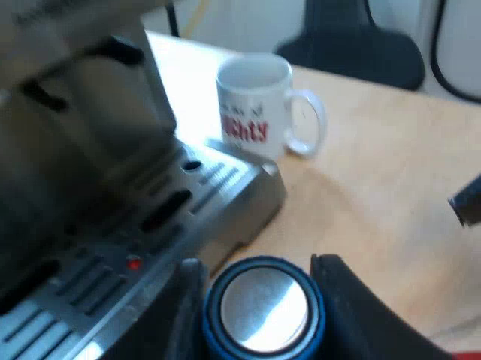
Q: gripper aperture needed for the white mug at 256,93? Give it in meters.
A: 0.105 meters.
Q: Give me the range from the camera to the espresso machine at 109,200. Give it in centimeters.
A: 39.1 centimeters.
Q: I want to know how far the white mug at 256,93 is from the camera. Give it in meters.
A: 0.443 meters.
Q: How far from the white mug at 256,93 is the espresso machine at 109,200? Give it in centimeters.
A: 17.2 centimeters.
